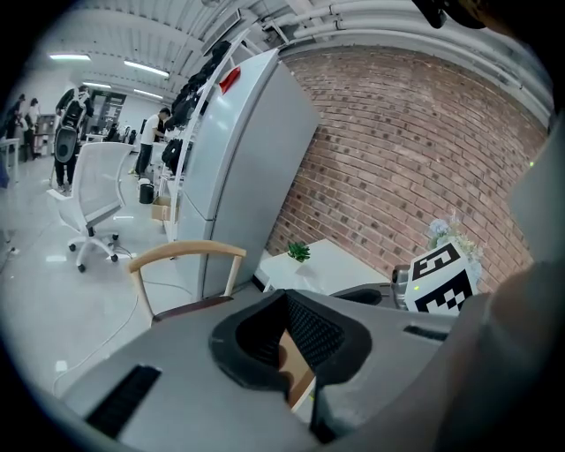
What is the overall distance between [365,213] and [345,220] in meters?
0.130

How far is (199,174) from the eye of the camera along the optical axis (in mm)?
616

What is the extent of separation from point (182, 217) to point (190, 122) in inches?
25.85

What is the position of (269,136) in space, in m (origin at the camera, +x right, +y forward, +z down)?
(-0.070, 0.592, -0.441)

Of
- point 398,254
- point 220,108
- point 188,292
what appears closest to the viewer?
point 220,108

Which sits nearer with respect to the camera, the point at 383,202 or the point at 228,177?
the point at 228,177

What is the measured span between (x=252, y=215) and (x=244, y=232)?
12.1 cm

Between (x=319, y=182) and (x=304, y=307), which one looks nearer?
(x=304, y=307)

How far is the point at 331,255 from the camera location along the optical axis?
2.065 ft

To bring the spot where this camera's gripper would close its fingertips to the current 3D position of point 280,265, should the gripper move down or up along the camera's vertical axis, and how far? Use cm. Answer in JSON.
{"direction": "down", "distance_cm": 7.1}

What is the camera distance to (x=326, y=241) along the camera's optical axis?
0.804m

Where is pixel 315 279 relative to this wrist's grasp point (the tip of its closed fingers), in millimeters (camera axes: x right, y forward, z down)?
(92, 288, 119)

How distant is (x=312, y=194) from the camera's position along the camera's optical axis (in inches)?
35.99

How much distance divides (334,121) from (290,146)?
427 millimetres

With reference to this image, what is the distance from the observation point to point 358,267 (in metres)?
0.616

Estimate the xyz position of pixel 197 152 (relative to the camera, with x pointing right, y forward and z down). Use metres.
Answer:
(-0.513, 0.654, -0.431)

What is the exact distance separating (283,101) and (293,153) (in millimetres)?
312

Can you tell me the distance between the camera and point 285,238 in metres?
1.061

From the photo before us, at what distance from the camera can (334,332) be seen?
0.185 feet

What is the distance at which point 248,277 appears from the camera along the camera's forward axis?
1.155 m

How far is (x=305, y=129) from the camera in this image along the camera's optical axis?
74.0 centimetres

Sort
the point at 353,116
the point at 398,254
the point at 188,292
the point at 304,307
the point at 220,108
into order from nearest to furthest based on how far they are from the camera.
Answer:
the point at 304,307 < the point at 220,108 < the point at 398,254 < the point at 353,116 < the point at 188,292

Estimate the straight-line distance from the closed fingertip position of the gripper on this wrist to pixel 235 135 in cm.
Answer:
57.9

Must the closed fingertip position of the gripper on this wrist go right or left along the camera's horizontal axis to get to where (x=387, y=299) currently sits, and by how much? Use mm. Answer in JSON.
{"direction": "right", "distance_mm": 123}

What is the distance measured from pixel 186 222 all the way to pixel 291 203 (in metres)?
0.742

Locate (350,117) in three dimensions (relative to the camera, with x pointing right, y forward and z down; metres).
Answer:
(0.458, 0.721, -0.742)

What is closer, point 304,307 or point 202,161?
point 304,307
